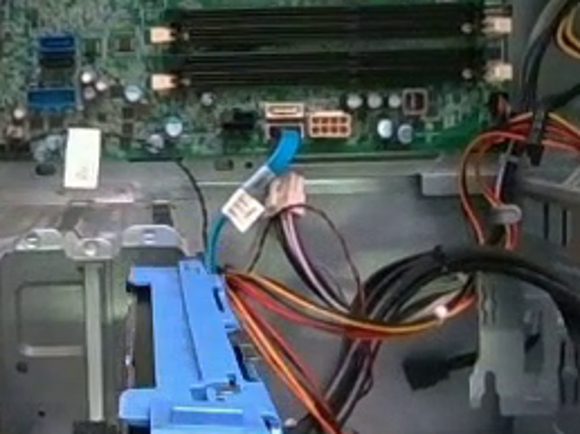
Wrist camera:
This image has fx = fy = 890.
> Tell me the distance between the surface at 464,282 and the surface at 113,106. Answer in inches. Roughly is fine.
About 7 inches.
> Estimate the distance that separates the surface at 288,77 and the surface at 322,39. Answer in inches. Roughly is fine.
About 1 inch.
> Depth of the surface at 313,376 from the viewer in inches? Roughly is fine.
About 17 inches.
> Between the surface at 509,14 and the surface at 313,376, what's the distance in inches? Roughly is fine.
About 7 inches.
